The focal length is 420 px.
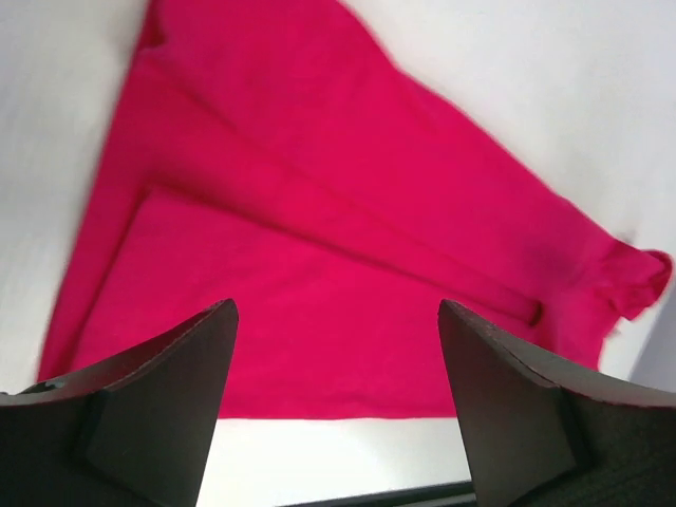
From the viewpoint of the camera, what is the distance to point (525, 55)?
309mm

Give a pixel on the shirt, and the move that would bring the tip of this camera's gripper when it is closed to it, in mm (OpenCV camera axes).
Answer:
(317, 242), offset (-9, -27, 99)

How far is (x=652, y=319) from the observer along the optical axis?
606 millimetres

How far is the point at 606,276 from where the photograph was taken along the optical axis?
1.538 ft

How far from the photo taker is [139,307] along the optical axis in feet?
0.655

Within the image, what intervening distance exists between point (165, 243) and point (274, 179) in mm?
66

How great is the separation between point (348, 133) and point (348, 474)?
10.38 inches

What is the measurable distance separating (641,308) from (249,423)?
50.4cm

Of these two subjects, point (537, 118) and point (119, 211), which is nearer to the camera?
point (119, 211)

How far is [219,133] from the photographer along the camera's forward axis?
20.4 centimetres

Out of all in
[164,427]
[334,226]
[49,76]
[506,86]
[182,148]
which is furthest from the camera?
[506,86]

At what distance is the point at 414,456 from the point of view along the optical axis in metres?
0.380

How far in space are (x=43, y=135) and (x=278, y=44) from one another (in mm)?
113

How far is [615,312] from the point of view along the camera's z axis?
512 millimetres

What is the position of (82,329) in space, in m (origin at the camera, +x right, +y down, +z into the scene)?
(-0.116, 0.032, 0.192)

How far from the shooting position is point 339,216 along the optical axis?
0.254 meters

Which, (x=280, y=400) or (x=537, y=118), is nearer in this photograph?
(x=280, y=400)

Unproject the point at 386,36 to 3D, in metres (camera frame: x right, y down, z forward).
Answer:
(0.030, -0.131, 0.242)
